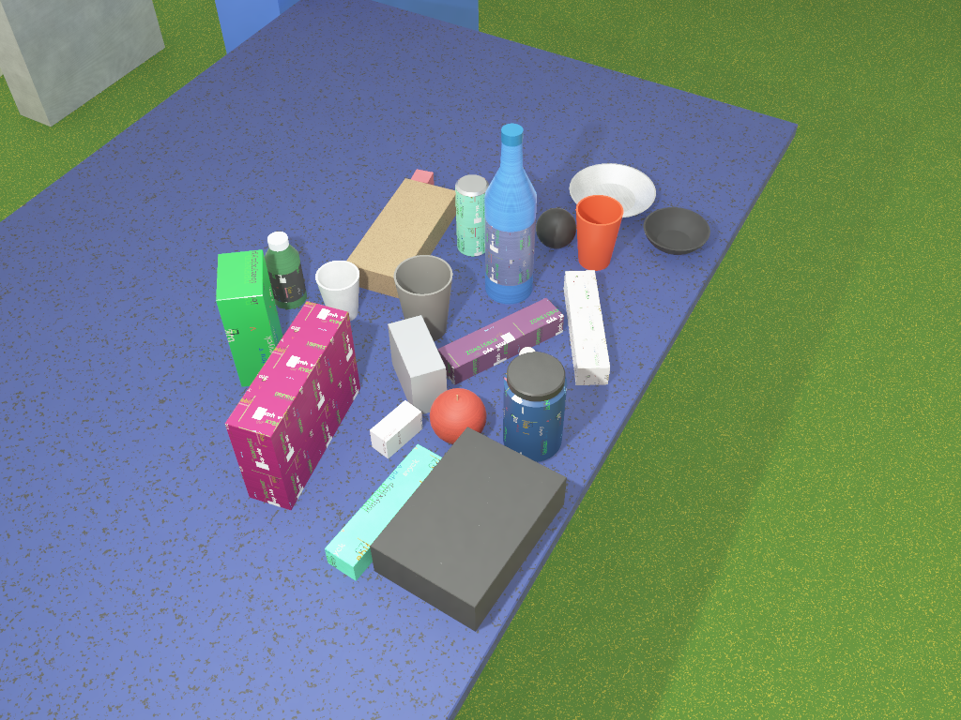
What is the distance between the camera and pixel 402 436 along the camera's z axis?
1333 millimetres

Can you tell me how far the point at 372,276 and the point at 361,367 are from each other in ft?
0.54

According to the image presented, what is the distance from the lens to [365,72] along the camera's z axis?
197.0 cm

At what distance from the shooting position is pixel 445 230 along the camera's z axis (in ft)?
5.39

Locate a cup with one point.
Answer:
[597, 235]

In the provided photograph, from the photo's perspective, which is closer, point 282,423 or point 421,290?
point 282,423

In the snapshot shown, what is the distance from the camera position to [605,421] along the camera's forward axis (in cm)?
137.6

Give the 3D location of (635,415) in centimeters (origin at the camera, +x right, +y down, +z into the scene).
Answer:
(38.9, 14.0, 243.3)

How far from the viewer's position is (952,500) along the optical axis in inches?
89.07

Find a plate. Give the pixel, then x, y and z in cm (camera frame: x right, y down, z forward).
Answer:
(615, 186), at (23.8, -30.8, 171.8)

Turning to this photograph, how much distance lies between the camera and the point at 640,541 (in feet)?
7.20

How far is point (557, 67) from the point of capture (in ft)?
6.49

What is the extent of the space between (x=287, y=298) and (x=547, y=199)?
1.626 ft

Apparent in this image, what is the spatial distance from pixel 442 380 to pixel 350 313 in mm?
232

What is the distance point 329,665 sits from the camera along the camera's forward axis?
1140 mm

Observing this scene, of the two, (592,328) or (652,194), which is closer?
(592,328)

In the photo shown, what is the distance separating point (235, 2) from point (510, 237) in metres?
1.18

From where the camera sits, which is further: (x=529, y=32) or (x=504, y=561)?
(x=529, y=32)

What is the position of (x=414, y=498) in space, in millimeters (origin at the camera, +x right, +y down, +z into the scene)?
(-83, 174, 1219)
